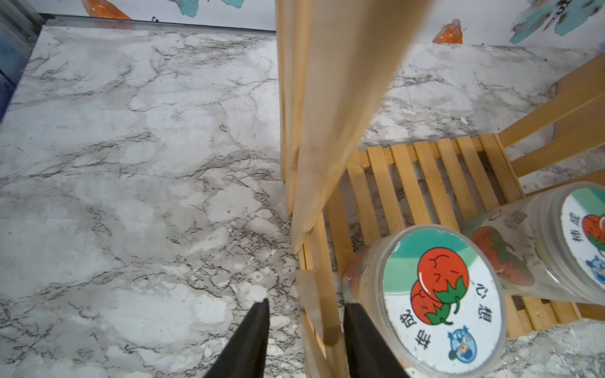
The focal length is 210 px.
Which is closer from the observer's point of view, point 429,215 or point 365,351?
point 365,351

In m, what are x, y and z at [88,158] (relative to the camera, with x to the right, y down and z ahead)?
(-0.246, -0.037, 0.240)

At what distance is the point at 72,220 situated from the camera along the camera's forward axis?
219 mm

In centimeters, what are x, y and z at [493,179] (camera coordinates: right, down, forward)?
(23.6, -1.6, 26.6)

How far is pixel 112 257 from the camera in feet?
0.695

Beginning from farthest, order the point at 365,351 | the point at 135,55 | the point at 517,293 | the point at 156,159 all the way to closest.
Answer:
the point at 135,55, the point at 156,159, the point at 517,293, the point at 365,351

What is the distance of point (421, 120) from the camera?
298 millimetres

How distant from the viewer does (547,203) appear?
156 millimetres

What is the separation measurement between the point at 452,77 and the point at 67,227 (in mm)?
526

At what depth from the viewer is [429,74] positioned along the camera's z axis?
0.327m

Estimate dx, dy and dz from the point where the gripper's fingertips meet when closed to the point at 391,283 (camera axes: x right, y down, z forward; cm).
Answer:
(4.9, -0.1, 2.6)

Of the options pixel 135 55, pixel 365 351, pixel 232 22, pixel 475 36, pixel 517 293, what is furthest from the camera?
pixel 475 36

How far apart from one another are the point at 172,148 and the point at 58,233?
0.133m

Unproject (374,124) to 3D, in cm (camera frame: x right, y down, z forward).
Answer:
(9.4, -8.7, 28.9)

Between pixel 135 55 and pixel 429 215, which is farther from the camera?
pixel 135 55

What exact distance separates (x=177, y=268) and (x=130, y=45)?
29.6 centimetres

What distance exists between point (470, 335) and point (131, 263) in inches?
11.08

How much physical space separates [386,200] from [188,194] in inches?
8.68

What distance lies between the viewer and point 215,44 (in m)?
0.306

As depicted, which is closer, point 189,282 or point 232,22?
point 189,282

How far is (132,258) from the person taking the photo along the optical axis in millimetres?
213

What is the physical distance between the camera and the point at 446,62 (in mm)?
338

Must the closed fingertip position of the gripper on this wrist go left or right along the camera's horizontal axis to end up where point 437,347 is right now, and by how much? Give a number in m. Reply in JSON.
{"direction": "right", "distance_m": 0.070}

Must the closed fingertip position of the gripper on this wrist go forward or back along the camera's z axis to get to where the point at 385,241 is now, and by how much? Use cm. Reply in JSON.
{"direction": "forward", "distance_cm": 4.5}

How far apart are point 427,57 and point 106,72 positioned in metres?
0.461

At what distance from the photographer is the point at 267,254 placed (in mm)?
226

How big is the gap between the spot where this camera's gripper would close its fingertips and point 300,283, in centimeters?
11.0
